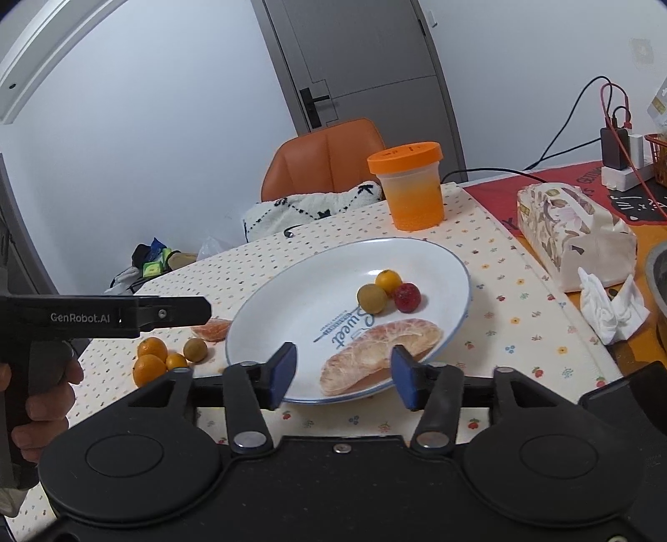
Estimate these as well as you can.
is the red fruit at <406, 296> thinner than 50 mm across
yes
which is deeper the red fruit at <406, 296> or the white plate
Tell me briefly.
It's the white plate.
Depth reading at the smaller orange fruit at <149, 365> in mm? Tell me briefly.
Maybe 258 mm.
